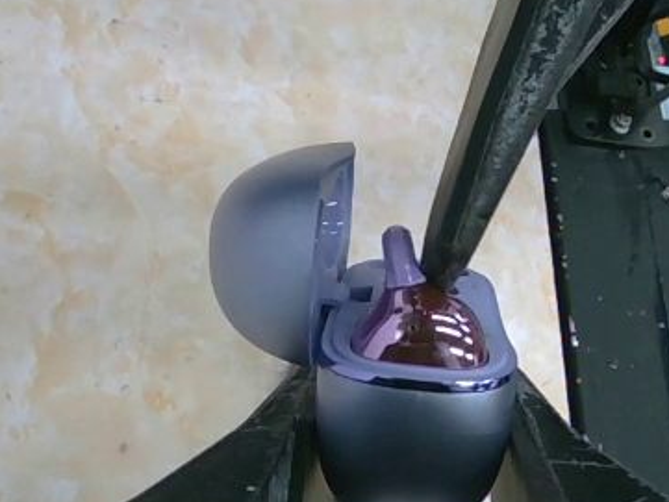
Question: Is the spot at (416, 13) in front of the spot at (88, 219), as seen from the camera?
Answer: nope

Question: Is the spot at (158, 32) in front of the spot at (91, 321), as seen from the camera?
Answer: nope

Question: Is the spot at (340, 406) in front of the spot at (102, 404), as seen from the camera?
Answer: yep

Question: What's the depth to the spot at (89, 389) (metres)? Just the number.
Answer: 0.362

Question: distance the spot at (102, 404) and the spot at (88, 219)
In metres, please. Just the number.
Answer: 0.091

Question: How far off is the spot at (340, 406) from the spot at (91, 321) (metres)? Just the number.
Answer: 0.295

